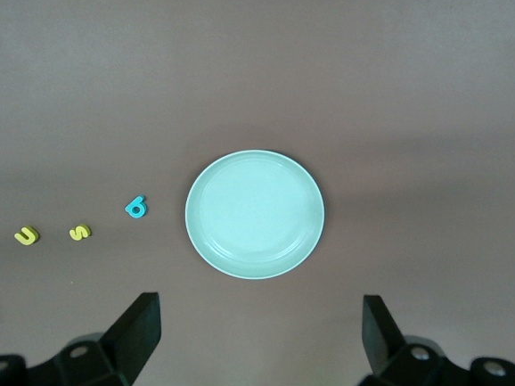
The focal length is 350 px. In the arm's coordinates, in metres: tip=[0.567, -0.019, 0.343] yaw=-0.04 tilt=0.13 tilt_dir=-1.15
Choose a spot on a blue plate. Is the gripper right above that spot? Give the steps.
Blue plate: pixel (256, 207)
Going straight down, the gripper lands at: (262, 164)
Error right in the picture ≈ -0.012 m
Error up in the picture ≈ -0.066 m
Picture right, in the arm's axes = (cos(yaw), sin(yaw)) = (cos(-0.04), sin(-0.04)) = (0.999, -0.040)
Picture up, in the arm's axes = (-sin(yaw), cos(yaw)) = (0.040, 0.999)
Move = error right · picture right + error up · picture up = -0.012 · (0.999, -0.040) + (-0.066) · (0.040, 0.999) = (-0.015, -0.065) m
Target = tip + move = (0.567, -0.019) + (-0.015, -0.065) = (0.552, -0.084) m
Distance to move = √((-0.015)² + (-0.065)²) = 0.067 m
Lined up (within 0.02 m)? 0.067 ≥ 0.02, so no
